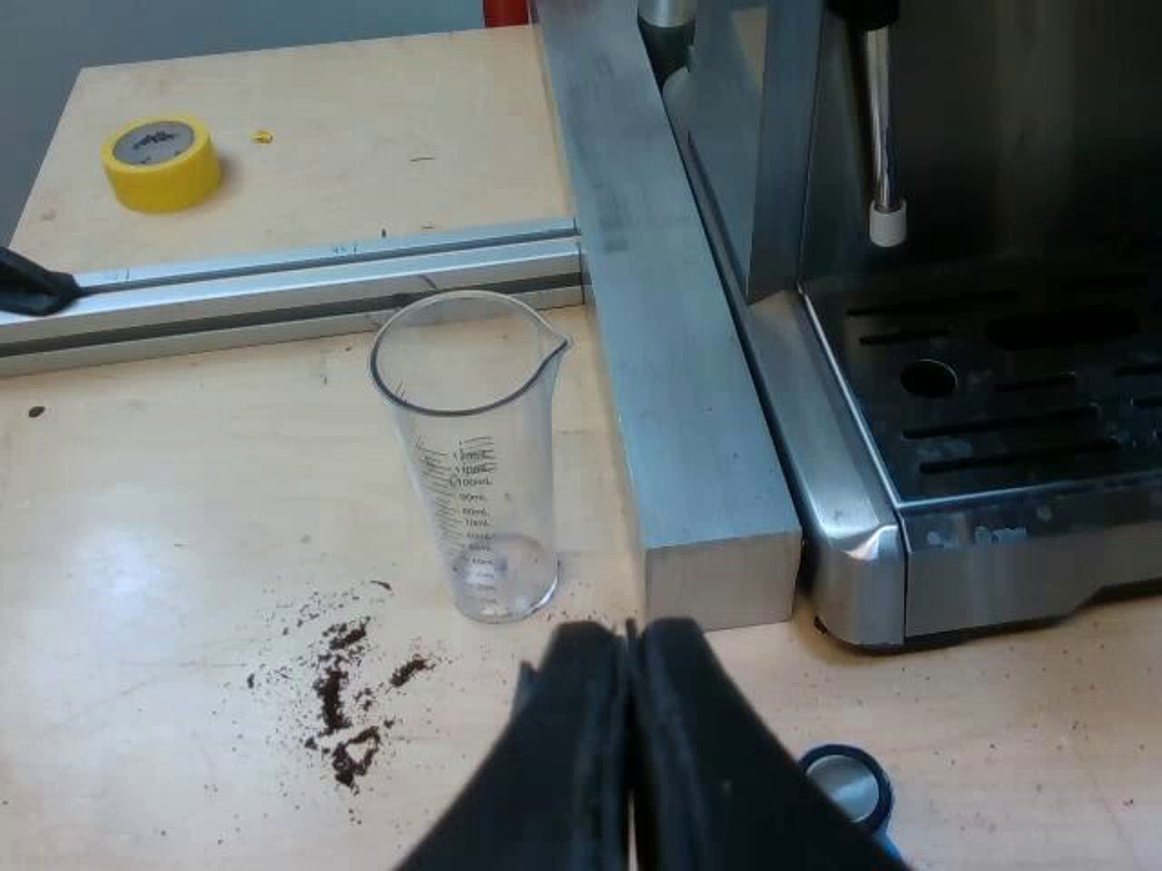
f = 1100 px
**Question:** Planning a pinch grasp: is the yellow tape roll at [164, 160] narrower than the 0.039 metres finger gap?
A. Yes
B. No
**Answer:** B

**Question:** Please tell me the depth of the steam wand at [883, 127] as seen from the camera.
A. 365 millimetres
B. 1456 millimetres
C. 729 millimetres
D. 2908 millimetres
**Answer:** A

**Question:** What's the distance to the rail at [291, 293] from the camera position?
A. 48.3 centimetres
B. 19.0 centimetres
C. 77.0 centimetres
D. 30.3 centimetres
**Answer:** A

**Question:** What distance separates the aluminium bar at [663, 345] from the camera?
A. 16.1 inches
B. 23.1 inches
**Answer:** A

